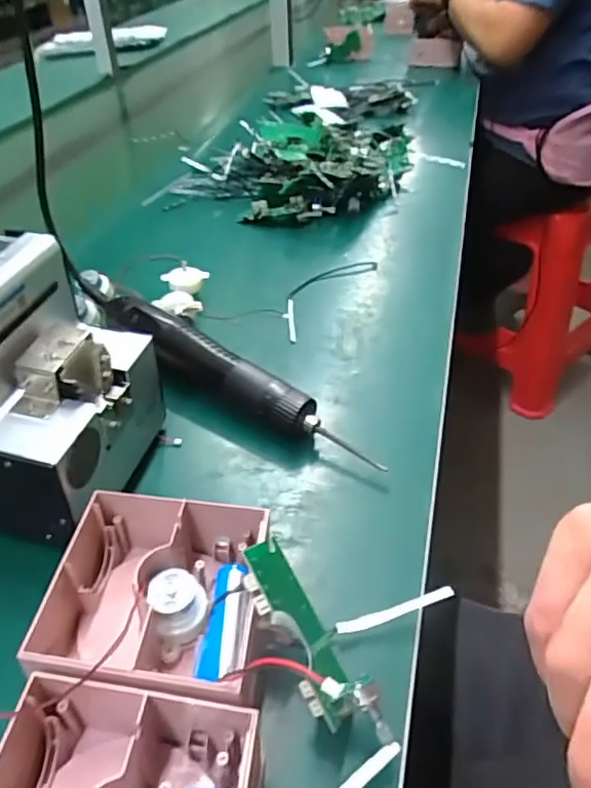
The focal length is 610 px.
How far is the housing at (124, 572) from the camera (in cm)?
31.3
